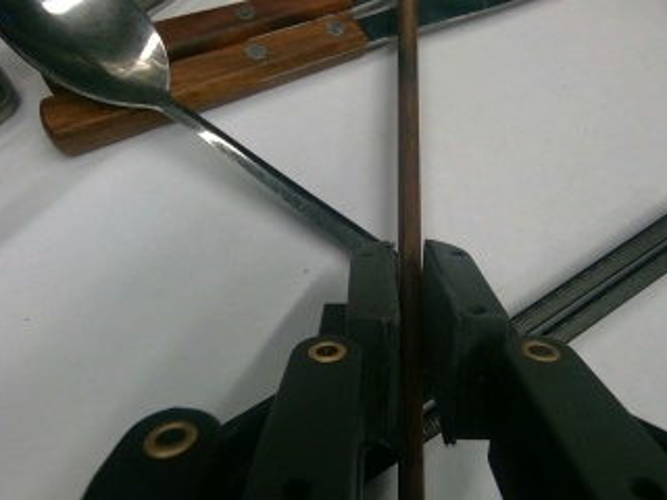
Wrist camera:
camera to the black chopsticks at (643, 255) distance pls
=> around 12.2cm
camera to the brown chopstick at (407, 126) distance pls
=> around 13.6cm
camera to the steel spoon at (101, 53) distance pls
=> around 12.1cm
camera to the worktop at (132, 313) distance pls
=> around 11.0cm
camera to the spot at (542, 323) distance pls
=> around 11.2cm
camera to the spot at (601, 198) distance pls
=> around 13.4cm
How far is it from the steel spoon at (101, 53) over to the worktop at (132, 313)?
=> around 6.8cm
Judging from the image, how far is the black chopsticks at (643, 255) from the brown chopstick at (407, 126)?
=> around 7.8cm
